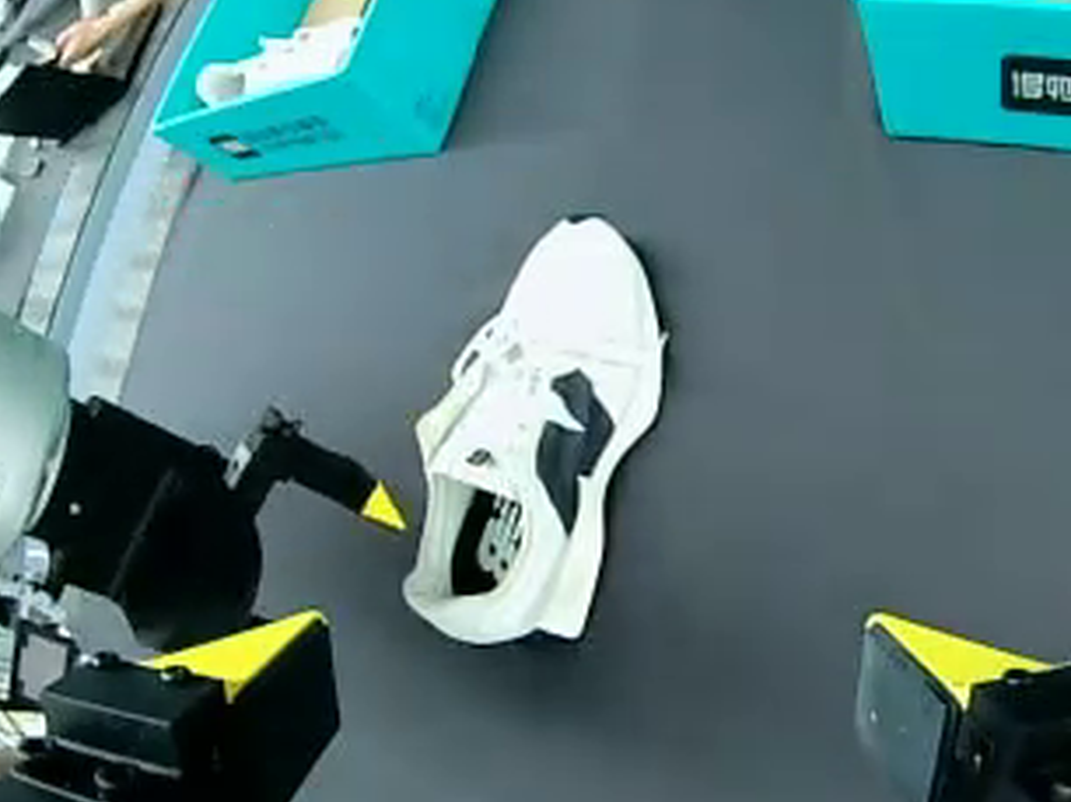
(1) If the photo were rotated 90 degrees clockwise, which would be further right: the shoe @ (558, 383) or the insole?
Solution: the shoe
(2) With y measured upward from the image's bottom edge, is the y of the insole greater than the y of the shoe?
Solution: no
